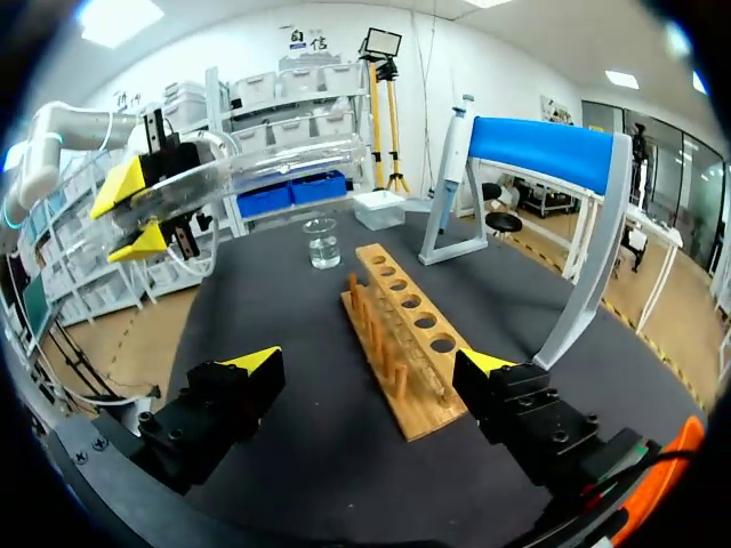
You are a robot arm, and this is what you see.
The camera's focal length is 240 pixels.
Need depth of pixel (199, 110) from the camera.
Around 1.25 m
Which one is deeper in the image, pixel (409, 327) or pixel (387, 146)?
Pixel (387, 146)
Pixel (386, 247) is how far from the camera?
Around 0.52 m
